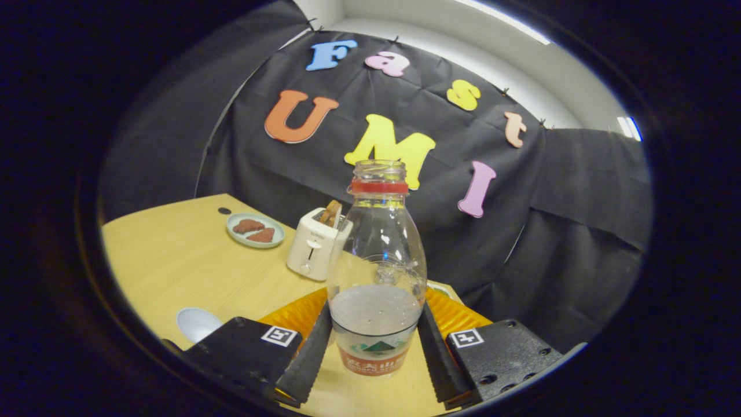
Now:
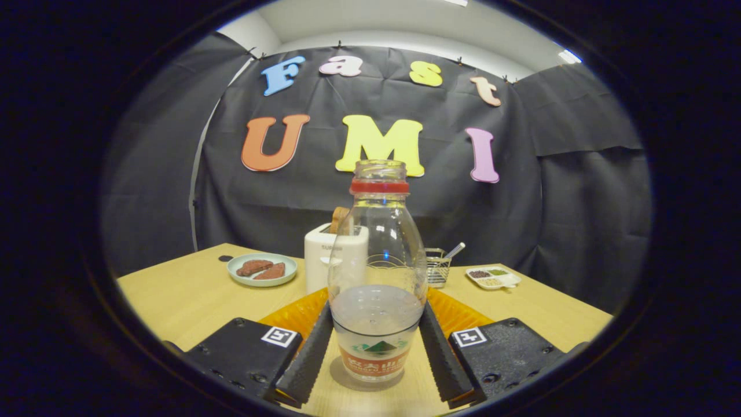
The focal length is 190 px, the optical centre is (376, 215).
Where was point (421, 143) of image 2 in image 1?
[427, 161]
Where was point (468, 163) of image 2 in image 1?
[460, 192]
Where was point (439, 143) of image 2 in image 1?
[443, 166]
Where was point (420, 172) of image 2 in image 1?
[415, 187]
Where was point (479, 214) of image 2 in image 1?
[448, 235]
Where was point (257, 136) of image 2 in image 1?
[286, 108]
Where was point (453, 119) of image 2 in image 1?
[467, 147]
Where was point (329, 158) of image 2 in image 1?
[341, 148]
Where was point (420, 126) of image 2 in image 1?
[433, 144]
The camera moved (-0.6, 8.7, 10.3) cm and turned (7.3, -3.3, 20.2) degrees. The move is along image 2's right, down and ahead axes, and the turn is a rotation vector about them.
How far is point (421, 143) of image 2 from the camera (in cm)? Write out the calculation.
In image 1: (427, 161)
Lens distortion: too large to triangulate
Depth ≈ 69.6 cm
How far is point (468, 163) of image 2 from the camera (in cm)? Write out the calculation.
In image 1: (460, 192)
Lens distortion: too large to triangulate
Depth ≈ 70.0 cm
